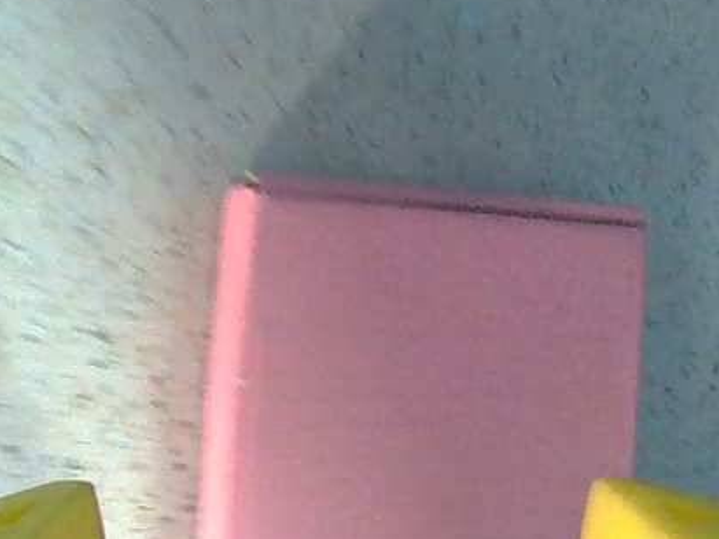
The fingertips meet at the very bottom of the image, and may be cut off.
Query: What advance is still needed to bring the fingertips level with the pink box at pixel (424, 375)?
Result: About 9 cm.
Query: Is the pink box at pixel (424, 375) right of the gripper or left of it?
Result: Right.
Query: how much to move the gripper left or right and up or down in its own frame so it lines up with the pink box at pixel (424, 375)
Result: 2 cm to the right / 4 cm down.
